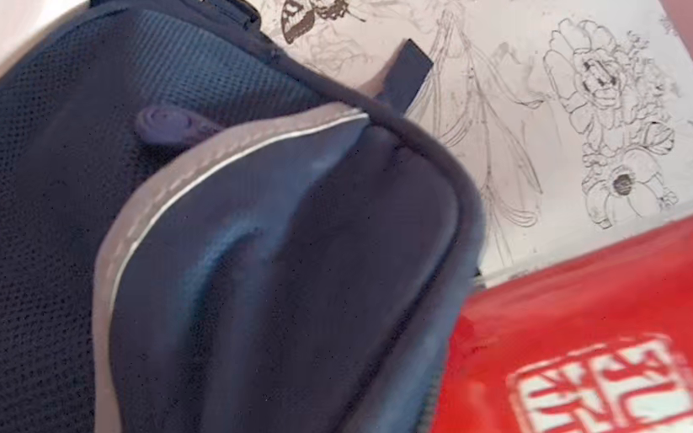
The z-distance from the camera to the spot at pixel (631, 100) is 531 mm.
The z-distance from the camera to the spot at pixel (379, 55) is 385 mm.
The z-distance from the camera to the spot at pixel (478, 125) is 420 mm.
